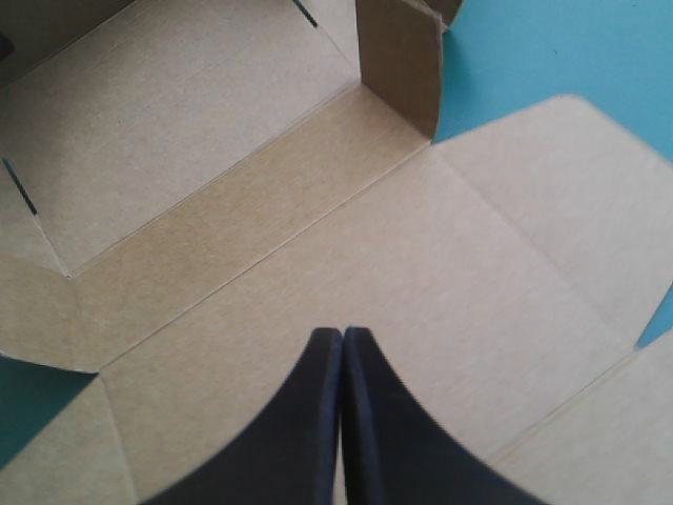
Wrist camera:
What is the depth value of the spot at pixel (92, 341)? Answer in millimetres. 372 millimetres
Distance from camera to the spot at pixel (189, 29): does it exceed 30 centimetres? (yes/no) yes
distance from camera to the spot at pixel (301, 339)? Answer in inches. 13.2 inches
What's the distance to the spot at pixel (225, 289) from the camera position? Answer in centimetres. 37.0 centimetres
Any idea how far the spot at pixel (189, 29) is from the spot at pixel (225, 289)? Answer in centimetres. 31.9 centimetres
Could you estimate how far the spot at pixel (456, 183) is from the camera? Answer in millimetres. 375 millimetres
